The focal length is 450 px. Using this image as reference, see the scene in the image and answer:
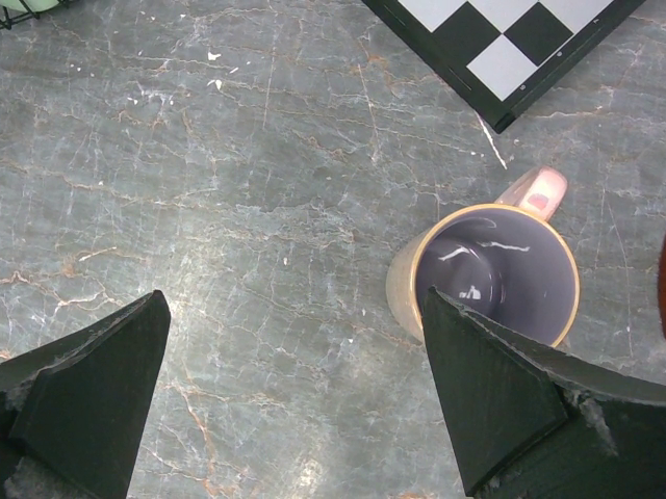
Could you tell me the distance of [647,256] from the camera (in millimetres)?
355

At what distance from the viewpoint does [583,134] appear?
1.193 ft

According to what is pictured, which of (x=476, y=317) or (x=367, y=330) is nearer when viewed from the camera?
(x=476, y=317)

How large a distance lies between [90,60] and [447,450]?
1.417ft

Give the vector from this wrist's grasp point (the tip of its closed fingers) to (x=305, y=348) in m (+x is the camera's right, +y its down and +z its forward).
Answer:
(-0.009, 0.060, 0.200)

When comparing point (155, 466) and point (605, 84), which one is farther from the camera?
point (605, 84)

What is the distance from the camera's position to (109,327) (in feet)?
0.34

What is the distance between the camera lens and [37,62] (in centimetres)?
37.1

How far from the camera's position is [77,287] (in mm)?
354

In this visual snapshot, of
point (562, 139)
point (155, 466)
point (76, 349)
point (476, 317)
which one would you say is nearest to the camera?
point (76, 349)

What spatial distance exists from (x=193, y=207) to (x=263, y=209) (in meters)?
0.06

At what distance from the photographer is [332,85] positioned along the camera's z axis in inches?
14.49

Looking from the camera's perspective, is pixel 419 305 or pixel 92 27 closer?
pixel 419 305

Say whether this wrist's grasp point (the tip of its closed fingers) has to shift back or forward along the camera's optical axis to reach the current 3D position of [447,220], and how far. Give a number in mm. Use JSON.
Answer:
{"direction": "forward", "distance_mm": 91}

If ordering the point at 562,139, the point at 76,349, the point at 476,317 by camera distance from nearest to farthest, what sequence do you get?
the point at 76,349 < the point at 476,317 < the point at 562,139

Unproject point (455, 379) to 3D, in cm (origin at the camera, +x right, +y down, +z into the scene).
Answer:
(3.2, 3.5, 12.2)

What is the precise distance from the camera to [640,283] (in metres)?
0.35

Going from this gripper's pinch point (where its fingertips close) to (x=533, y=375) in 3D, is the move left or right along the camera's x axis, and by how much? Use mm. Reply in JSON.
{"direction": "right", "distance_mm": 49}

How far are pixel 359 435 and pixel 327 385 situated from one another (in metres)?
0.04

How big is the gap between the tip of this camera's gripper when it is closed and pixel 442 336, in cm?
4.8

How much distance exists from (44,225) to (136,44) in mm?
173

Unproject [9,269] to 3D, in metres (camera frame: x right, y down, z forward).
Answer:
(-0.271, 0.017, 0.355)

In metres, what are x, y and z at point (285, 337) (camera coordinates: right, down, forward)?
(-0.038, 0.069, 0.350)

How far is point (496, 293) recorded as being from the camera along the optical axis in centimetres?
34.2

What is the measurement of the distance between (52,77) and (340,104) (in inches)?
9.87

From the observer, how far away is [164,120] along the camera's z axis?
1.201 ft

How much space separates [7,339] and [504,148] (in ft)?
1.42
